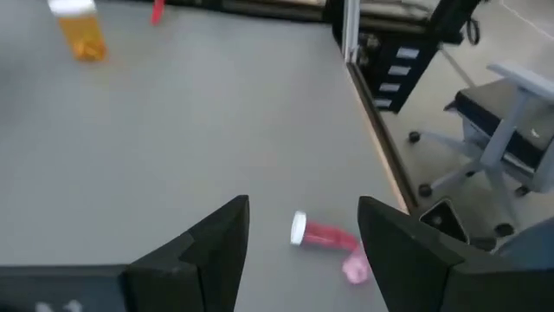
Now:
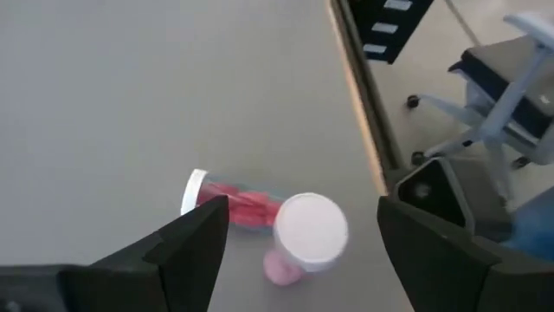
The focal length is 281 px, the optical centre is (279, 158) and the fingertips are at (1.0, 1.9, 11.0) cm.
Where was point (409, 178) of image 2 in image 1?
[427, 214]
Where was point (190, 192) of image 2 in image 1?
[298, 230]
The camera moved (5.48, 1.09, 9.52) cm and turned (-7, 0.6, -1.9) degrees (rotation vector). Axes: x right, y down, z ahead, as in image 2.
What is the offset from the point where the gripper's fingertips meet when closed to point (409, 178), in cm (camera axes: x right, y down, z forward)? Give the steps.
In image 1: (427, 214)
Lens distortion: small, but there's too little parallax to triangulate reliably
Estimated depth ≈ 16.1 cm
Right of the camera = (x − centre x) × depth / focal length = (409 − 279) × 16.1 / 281 = 7.4 cm
Down from the camera = (y − centre y) × depth / focal length = (178 − 158) × 16.1 / 281 = 1.1 cm
Offset = (right, down, depth) − fingertips = (7.4, 1.1, 16.1) − (1.0, 1.9, 11.0) = (6.4, -0.8, 5.1) cm
Would closing now pinch that exact spot? no
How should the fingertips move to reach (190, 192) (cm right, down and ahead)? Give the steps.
In image 1: (298, 230)
Lens distortion: small
Corrected for the turn = (298, 230) rotated by (7, -0.6, 1.9) degrees = (293, 195)
Shift in x = 293 − 190 = 103 px
Pixels from centre = 293 − 279 = 14 px
Depth = (focal length × move right − pixels from centre × move ahead) / shift = (281 × 5.48 − 14 × 9.52) / 103 = (1539.88 − 133.28) / 103 = 1406.6 / 103 = 13.7 cm
Right of the camera = (x − centre x) × depth / focal length = (190 − 279) × 13.7 / 281 = -4.3 cm
Down from the camera = (y − centre y) × depth / focal length = (192 − 158) × 13.7 / 281 = 1.7 cm
Offset = (right, down, depth) − fingertips = (-4.3, 1.7, 13.7) − (1.0, 1.9, 11.0) = (-5.3, -0.2, 2.7) cm
Would closing now pinch that exact spot? no
